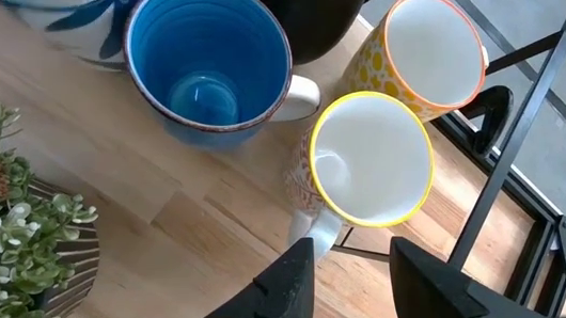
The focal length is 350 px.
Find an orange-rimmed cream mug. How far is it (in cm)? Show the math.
Location: (420, 60)
Edge pixels: (368, 36), (483, 78)
Apparent span = √((483 − 368)² + (78 − 36)²) = 122 px
Physical span ≈ 8.9 cm
Depth = focal length × physical span / apparent span = 350 × 8.9 / 122 = 25.5 cm
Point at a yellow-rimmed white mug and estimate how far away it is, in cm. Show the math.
Location: (356, 132)
Edge pixels: (288, 195), (426, 135)
Apparent span = √((426 − 288)² + (195 − 135)²) = 150 px
Physical span ≈ 10.2 cm
Depth = focal length × physical span / apparent span = 350 × 10.2 / 150 = 23.8 cm
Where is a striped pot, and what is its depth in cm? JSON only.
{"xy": [57, 300], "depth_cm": 16.9}
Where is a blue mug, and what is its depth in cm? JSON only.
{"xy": [208, 52], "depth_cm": 24.6}
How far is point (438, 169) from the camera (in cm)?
41.4
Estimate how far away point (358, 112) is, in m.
0.22
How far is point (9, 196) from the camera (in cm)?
13.4
